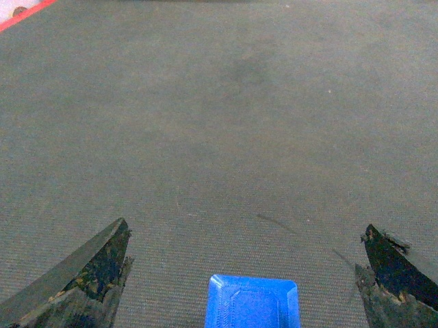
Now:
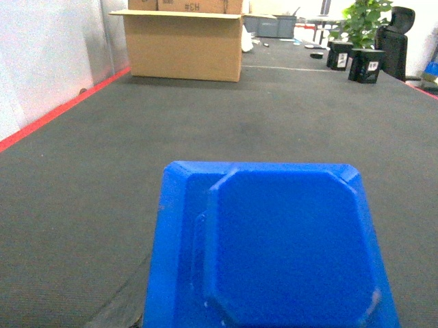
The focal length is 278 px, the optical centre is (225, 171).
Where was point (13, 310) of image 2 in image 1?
out of view
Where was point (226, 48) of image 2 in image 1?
out of view
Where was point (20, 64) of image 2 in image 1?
out of view
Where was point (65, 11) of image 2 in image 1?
out of view
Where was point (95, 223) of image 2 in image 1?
out of view
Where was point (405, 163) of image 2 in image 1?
out of view
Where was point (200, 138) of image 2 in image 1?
[164, 91]
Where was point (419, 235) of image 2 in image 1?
out of view
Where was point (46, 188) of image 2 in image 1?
out of view
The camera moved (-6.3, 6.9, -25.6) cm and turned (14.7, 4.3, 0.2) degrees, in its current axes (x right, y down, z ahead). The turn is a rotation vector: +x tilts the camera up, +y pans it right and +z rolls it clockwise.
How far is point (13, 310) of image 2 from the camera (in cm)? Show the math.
In image 1: out of view, so can't triangulate
Depth by eye ≈ 29.7 cm
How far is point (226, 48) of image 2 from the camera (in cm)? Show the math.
In image 1: out of view, so can't triangulate
Depth by eye ≈ 108.3 cm
